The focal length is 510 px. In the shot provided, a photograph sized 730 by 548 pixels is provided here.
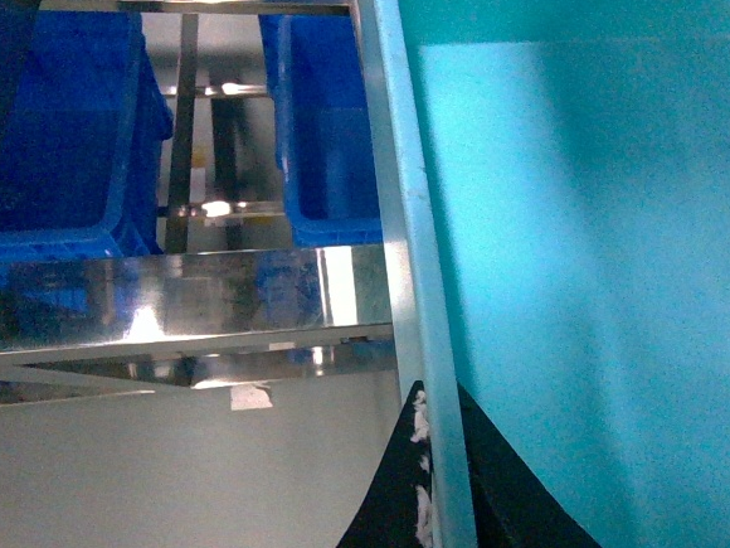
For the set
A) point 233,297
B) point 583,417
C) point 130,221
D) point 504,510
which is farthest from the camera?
point 130,221

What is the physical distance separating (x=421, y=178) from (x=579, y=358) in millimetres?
114

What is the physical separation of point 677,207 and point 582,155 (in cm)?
4.1

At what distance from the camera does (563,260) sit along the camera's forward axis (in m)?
0.174

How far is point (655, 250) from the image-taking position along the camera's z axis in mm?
179

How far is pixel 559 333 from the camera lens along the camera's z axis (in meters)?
0.165

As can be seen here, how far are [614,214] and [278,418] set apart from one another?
0.729 metres

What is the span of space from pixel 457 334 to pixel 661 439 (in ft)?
0.245

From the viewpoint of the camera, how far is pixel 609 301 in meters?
0.171

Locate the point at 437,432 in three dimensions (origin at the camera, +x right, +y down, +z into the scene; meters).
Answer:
(0.011, 0.023, 0.073)

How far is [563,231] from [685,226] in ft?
0.160

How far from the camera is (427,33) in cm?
18.7

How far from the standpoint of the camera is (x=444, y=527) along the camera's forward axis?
0.228 feet

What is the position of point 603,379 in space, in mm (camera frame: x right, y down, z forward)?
(78, 35, 162)

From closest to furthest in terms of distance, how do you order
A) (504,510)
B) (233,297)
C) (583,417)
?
(504,510) → (583,417) → (233,297)

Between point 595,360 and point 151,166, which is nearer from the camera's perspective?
point 595,360

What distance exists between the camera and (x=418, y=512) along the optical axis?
6.5 centimetres

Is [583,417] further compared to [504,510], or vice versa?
[583,417]

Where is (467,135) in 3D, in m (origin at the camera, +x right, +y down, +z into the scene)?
(0.037, -0.050, 0.184)

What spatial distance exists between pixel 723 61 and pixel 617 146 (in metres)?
0.066

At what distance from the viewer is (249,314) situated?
0.211 metres

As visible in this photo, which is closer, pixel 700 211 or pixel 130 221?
pixel 700 211

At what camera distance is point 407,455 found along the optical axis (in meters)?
0.073
